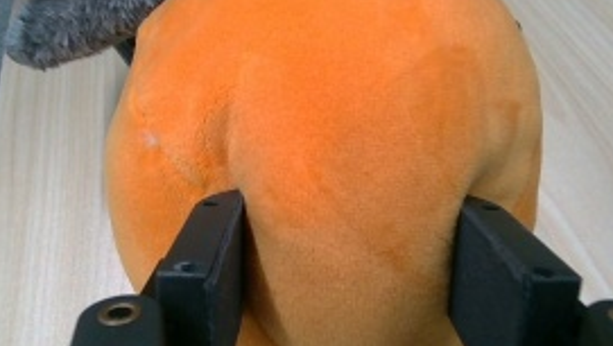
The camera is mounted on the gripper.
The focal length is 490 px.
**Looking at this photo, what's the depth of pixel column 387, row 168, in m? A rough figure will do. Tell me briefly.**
0.09 meters or so.

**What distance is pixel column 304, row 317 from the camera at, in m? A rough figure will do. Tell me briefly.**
Approximately 0.09 meters.

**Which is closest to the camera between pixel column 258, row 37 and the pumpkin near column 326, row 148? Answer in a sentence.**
The pumpkin near column 326, row 148 is closest.

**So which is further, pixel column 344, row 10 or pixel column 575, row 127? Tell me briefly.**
Looks like pixel column 575, row 127.

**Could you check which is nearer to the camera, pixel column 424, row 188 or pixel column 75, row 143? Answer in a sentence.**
Pixel column 424, row 188 is nearer.

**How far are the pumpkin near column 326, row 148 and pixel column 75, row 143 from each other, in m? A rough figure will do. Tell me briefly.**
Roughly 0.18 meters in a straight line.

